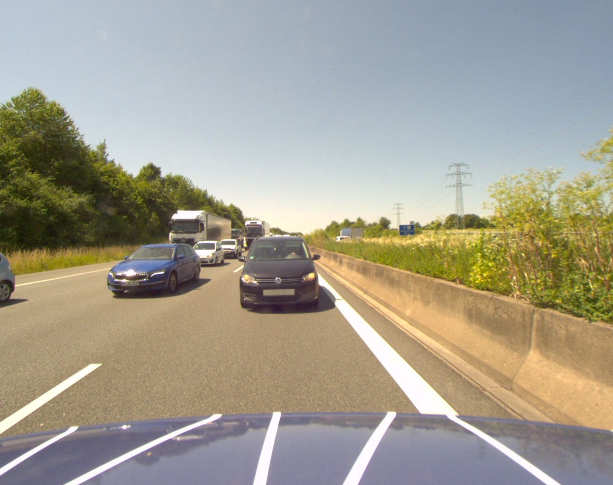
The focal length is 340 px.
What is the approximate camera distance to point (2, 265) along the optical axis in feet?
27.5

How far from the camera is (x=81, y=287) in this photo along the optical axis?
461 inches

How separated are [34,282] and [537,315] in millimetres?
16902

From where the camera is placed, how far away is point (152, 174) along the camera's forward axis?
57.2m

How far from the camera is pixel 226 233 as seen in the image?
38053mm

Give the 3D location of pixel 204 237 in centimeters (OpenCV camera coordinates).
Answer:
(-871, -45, 2780)

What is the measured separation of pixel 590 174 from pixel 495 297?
1895 millimetres

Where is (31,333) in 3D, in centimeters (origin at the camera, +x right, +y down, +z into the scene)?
(-518, 171, 591)

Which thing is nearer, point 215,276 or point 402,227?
point 215,276

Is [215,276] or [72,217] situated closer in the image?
[215,276]

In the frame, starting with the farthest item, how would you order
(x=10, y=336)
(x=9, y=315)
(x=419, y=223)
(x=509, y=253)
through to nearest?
(x=419, y=223) > (x=9, y=315) > (x=10, y=336) > (x=509, y=253)

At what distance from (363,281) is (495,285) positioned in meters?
6.16

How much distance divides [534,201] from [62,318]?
28.6ft

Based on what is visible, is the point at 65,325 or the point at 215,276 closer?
the point at 65,325

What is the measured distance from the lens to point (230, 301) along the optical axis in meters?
9.05

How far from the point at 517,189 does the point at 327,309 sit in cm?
484

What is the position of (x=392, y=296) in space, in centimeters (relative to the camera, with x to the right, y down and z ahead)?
(183, 119, 765)

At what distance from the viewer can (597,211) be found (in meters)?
3.04

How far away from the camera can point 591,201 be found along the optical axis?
3.08m

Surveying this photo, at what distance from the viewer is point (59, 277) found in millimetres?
14681

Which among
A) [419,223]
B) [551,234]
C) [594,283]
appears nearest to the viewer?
[594,283]

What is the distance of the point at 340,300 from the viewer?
9.04 metres

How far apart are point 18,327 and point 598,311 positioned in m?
9.03
